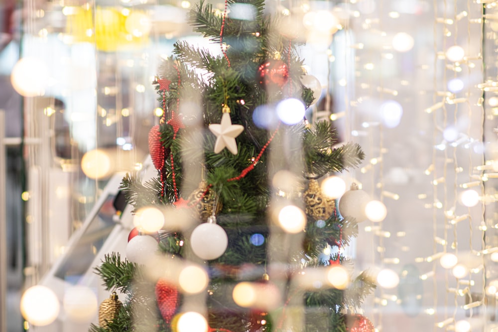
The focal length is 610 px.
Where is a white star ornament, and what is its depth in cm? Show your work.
Location: (226, 134)
Opposite edges: (226, 113), (229, 151)
Span in pixels = √((229 - 226)² + (151 - 113)²) = 38 px
Physical span ≈ 7.0 cm
Distance from the camera = focal length · physical span / span in pixels = 610 · 7.0 / 38 = 112.4 cm
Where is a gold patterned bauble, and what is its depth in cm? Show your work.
Location: (317, 202)
Opposite edges: (308, 184), (326, 218)
Span in pixels = √((326 - 308)² + (218 - 184)²) = 38 px
Physical span ≈ 7.6 cm
Distance from the camera = focal length · physical span / span in pixels = 610 · 7.6 / 38 = 122.0 cm
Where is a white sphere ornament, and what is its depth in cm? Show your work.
Location: (208, 240)
Opposite edges: (207, 260), (210, 217)
Span in pixels = √((210 - 207)² + (260 - 217)²) = 43 px
Physical span ≈ 7.6 cm
Distance from the camera = focal length · physical span / span in pixels = 610 · 7.6 / 43 = 107.8 cm
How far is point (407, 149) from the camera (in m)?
1.689
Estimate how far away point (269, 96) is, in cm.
117.1
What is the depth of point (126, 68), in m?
1.679
